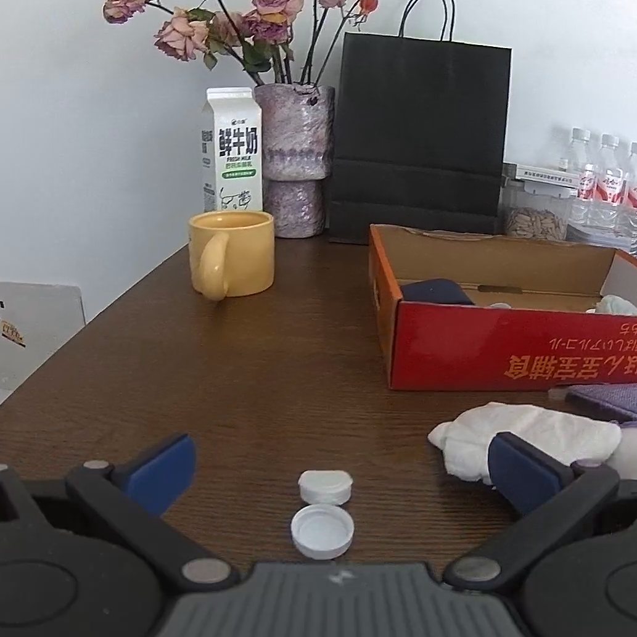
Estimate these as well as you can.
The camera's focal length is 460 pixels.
**Question:** Would cropping away the left half of this picture keep the part of the red cardboard box at pixel x=542, y=343 in view?
**Answer:** Yes

**Question:** Which vertical rule-of-thirds line is the white cloth at pixel x=569, y=438 nearer to: left or right?
**Answer:** Right

